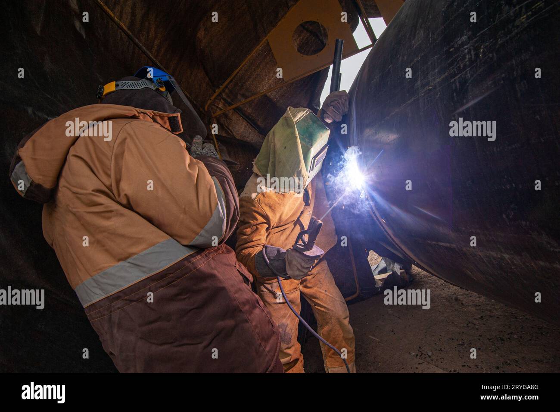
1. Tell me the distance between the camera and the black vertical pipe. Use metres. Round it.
I'd estimate 2.0 m.
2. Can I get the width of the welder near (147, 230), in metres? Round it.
It measures about 0.5 m.
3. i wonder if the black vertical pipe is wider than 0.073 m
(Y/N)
N
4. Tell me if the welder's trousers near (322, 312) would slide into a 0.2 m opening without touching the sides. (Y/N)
N
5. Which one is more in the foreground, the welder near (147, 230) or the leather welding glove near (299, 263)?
The welder is in front.
